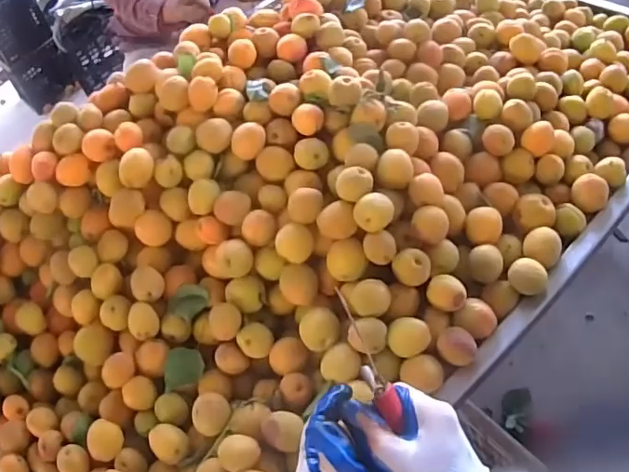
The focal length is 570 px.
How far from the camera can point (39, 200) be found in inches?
27.45

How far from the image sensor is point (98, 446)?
1.936ft

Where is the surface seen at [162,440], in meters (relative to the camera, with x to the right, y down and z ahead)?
(-0.169, 0.223, 0.583)

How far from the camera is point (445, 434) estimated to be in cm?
40.2

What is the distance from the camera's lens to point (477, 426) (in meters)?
0.734

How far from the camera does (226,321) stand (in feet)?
2.087

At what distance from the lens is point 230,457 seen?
0.544m

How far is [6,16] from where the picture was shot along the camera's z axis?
245.7 centimetres

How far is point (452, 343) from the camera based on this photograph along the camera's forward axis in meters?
0.579

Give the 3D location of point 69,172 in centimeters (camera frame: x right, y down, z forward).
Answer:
(-32.0, -8.0, 69.3)

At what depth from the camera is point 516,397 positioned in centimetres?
98.2
